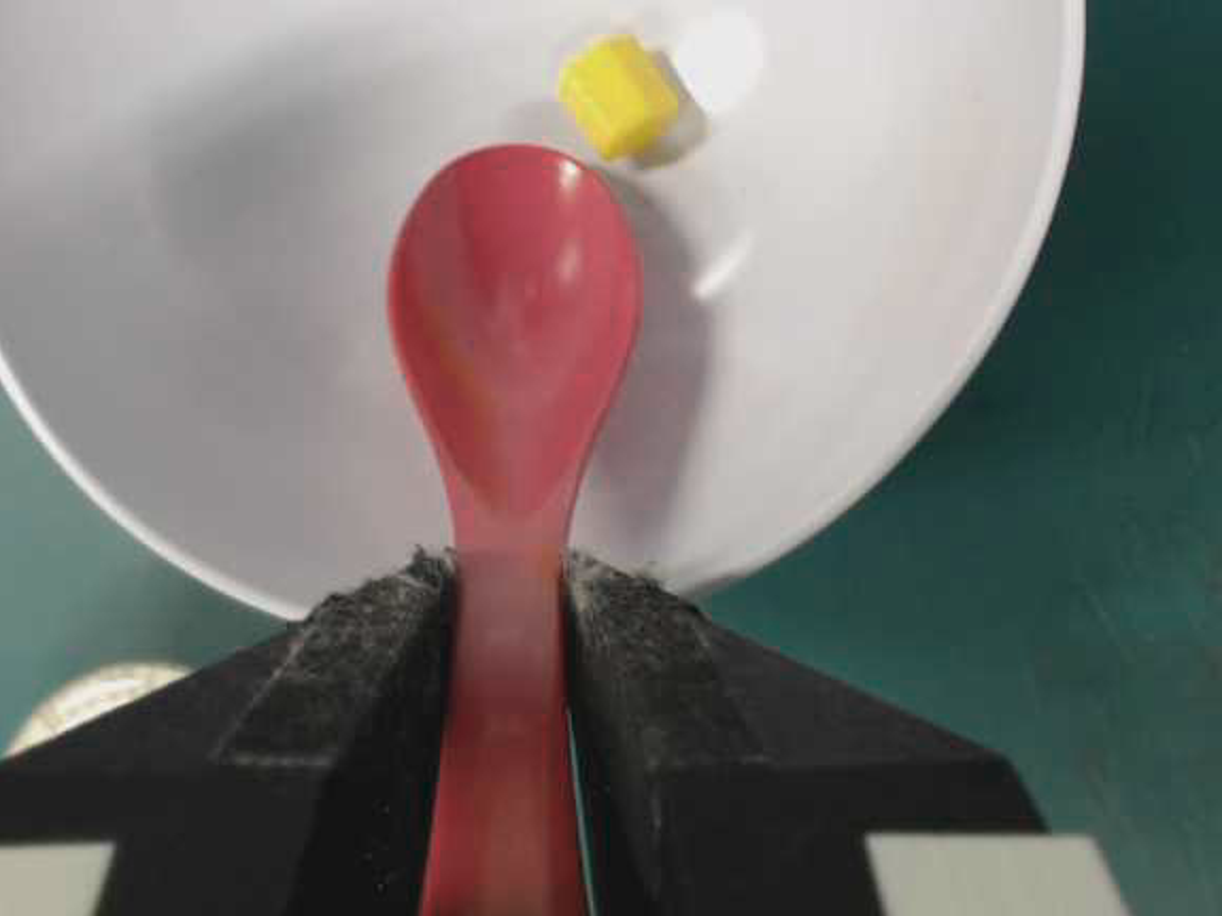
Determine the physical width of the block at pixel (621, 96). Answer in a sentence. The real width of the block at pixel (621, 96) is roughly 1.4 centimeters.
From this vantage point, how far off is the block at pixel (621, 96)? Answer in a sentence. The camera is separated from the block at pixel (621, 96) by 20.4 centimeters.
